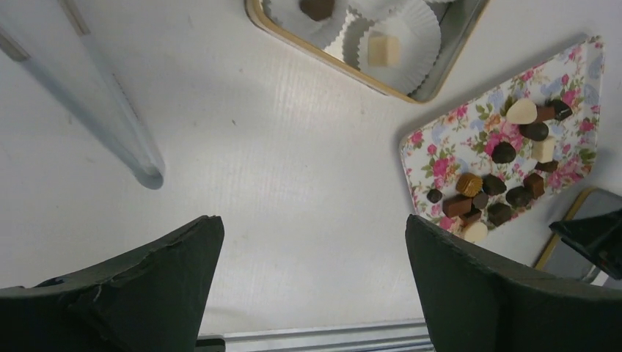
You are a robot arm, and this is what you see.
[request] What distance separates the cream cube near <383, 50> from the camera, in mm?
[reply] 288 mm
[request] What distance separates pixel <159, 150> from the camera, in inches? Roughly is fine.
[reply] 12 in
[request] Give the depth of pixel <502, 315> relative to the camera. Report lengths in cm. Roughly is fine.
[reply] 7 cm
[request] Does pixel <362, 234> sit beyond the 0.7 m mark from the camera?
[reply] no
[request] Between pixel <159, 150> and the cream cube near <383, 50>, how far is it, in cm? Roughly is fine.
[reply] 23 cm
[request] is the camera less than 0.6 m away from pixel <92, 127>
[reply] yes
